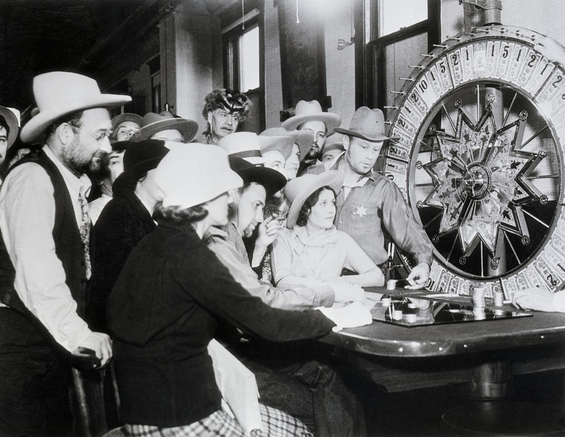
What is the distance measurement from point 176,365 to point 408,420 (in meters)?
1.81

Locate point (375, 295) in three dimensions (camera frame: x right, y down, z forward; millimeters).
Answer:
(484, 400, 3037)

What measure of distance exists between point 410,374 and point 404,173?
207cm

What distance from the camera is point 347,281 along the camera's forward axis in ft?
10.8

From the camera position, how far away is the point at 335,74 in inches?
209

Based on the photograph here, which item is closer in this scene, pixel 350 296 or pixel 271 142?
pixel 350 296

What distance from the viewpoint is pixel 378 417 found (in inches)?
123

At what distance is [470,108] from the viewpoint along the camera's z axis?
143 inches

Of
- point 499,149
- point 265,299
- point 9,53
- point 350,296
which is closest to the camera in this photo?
point 265,299

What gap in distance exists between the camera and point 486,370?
219 cm

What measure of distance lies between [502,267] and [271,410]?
1.90 meters

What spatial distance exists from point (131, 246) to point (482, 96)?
233cm

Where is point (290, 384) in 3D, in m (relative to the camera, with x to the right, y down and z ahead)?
(0.04, 0.78, 2.71)

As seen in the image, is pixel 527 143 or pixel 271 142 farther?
pixel 271 142

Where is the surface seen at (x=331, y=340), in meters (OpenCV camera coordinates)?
(0.17, 0.44, 2.09)

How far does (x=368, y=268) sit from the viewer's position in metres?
3.46

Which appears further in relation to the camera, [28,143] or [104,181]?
[104,181]

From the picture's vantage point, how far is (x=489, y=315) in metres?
2.31

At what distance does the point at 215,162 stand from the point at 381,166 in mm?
2317

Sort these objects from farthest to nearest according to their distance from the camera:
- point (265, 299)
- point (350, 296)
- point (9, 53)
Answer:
point (9, 53) > point (350, 296) > point (265, 299)

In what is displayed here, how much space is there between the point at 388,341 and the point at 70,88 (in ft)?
5.43

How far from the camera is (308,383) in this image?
2361 millimetres

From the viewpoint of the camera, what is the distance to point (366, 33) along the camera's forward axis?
16.4 feet
